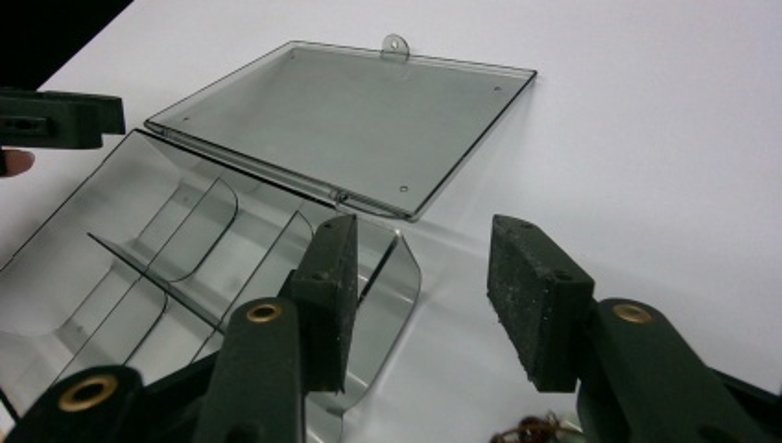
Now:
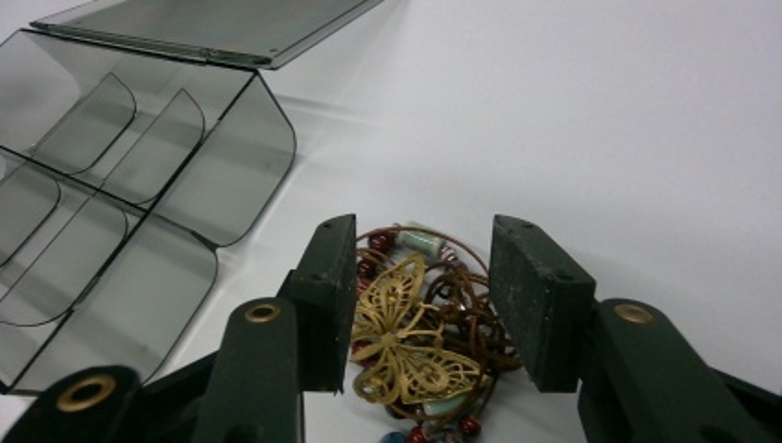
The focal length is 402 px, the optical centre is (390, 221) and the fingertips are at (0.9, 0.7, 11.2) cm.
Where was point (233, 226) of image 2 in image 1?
[359, 384]
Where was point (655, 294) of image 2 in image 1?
out of view
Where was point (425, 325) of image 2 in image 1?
out of view
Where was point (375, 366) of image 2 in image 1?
out of view
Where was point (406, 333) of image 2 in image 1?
out of view
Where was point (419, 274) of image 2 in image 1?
out of view
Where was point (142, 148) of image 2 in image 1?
[252, 262]
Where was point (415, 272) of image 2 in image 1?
out of view
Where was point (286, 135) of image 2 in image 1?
[413, 274]
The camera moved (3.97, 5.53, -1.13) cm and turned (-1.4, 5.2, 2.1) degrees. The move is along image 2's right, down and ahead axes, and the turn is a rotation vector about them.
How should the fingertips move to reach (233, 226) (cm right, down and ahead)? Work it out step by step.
Same point in image 1: (359, 384)
Lens distortion: small
Corrected for the turn = (359, 384) rotated by (1.4, -5.2, -2.1) degrees = (328, 376)
Shift in y = 376 - 226 = 150 px
Pixels from centre = 376 - 221 = 155 px
Depth = (focal length · move down - pixels from centre · move ahead) / shift = (402 · 5.53 - 155 · (-1.13)) / 150 = (2223.06 - (-175.15)) / 150 = 2398.21 / 150 = 16.0 cm
Right of the camera = (x - centre x) · depth / focal length = (233 - 390) · 16.0 / 402 = -6.2 cm
Down from the camera = (y - centre y) · depth / focal length = (226 - 221) · 16.0 / 402 = 0.2 cm
Offset = (right, down, depth) - fingertips = (-6.2, 0.2, 16.0) - (0.9, 0.7, 11.2) = (-7.1, -0.5, 4.8) cm
Between the fingers? no
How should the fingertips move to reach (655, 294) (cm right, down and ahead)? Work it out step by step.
Same point in image 1: out of view, so can't triangulate
Depth ≈ 11.9 cm
Right of the camera = (x - centre x) · depth / focal length = (655 - 390) · 11.9 / 402 = 7.8 cm
Down from the camera = (y - centre y) · depth / focal length = (294 - 221) · 11.9 / 402 = 2.2 cm
Offset = (right, down, depth) - fingertips = (7.8, 2.2, 11.9) - (0.9, 0.7, 11.2) = (6.9, 1.5, 0.7) cm
Between the fingers? no
